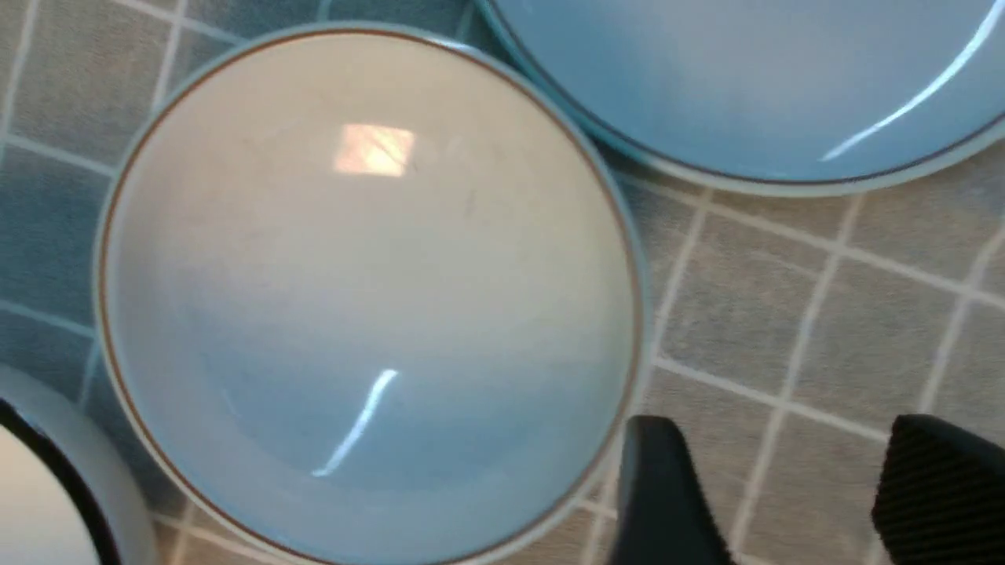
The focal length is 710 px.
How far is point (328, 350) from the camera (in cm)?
20.2
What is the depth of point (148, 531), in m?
0.193
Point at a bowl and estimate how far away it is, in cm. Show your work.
Pixel: (369, 289)
Endpoints: (97, 295), (643, 295)
Size in the image = 643 - 97 = 546 px
Physical size ≈ 14.3 cm
Distance = focal length · physical size / size in the image = 710 · 14.3 / 546 = 18.6 cm
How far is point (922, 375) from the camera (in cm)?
20.1
